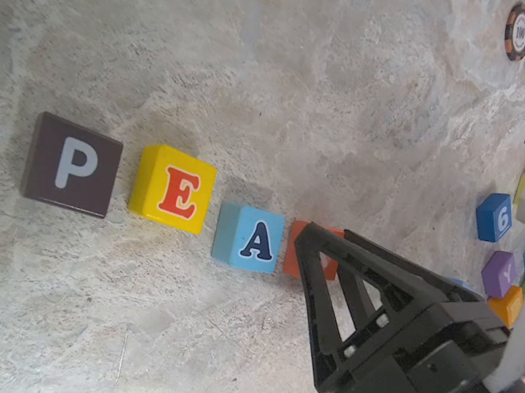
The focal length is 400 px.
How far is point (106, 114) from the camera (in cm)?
16.1
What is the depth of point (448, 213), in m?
0.319
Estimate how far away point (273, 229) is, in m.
0.199
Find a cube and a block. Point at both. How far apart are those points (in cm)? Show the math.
Cube: pixel (249, 229), depth ≈ 19.2 cm
Block: pixel (174, 184), depth ≈ 16.4 cm
Offset across the image ≈ 3.5 cm
Depth offset = 19.2 - 16.4 = 2.8 cm
Distance = √(offset across the image² + depth offset²) = √(3.5² + 2.8²) = 4.5 cm
